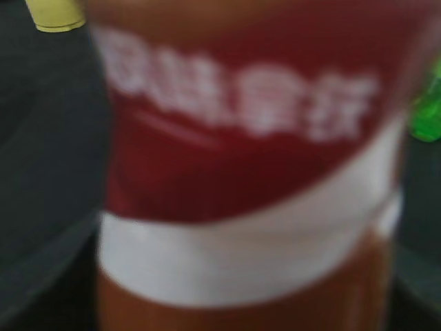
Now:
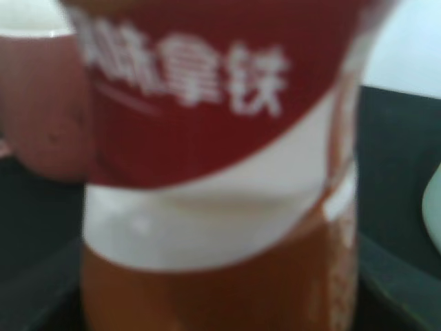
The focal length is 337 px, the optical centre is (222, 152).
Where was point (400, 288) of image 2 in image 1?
on the gripper
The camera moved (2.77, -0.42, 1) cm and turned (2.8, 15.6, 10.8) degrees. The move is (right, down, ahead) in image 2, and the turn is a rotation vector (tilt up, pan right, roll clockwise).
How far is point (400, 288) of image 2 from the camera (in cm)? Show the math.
Same point in image 1: it moves with the camera, so can't triangulate
Depth by eye ≈ 6.8 cm
